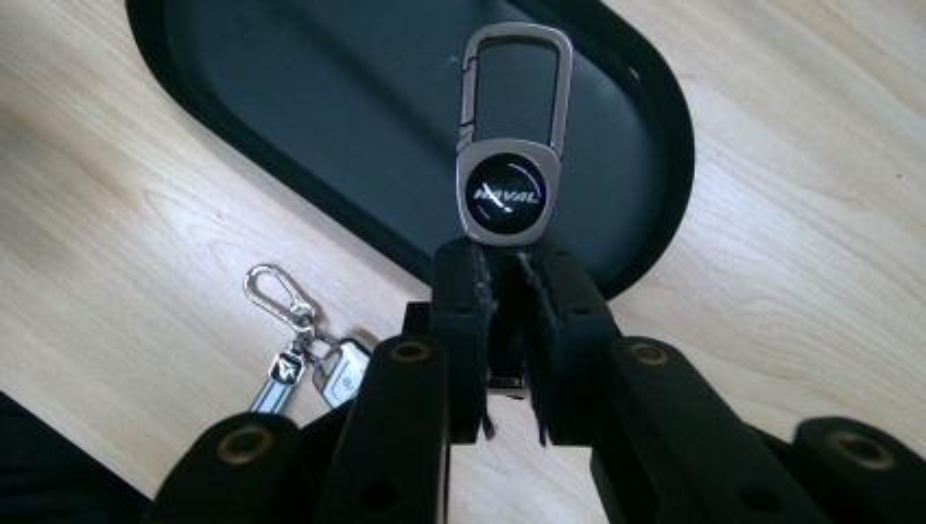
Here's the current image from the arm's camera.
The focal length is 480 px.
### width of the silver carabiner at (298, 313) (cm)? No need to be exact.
about 2 cm

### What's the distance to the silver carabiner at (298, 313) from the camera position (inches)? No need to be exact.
about 10 in

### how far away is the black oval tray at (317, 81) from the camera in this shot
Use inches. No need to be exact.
about 10 in

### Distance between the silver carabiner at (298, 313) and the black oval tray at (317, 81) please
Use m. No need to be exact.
about 0.13 m

